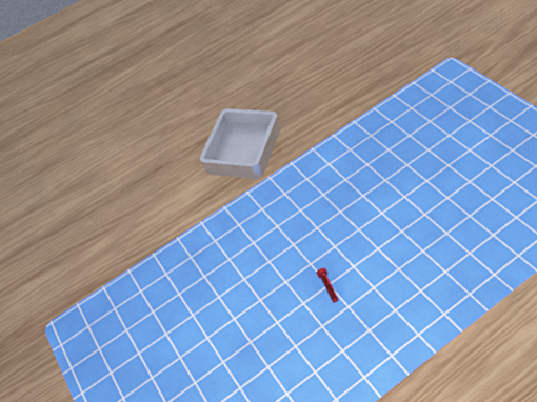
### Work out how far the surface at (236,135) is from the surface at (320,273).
10.2 inches

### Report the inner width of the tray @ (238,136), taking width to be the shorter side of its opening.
2.8 inches

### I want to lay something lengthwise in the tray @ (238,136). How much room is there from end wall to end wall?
3.4 inches

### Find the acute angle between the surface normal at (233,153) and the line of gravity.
0 degrees

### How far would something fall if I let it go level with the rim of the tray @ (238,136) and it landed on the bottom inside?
0.8 inches

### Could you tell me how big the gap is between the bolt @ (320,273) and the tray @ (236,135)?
6.6 inches

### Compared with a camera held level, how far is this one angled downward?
50 degrees

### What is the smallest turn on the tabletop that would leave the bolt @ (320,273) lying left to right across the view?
71 degrees

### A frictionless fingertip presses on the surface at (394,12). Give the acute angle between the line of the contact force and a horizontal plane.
90 degrees

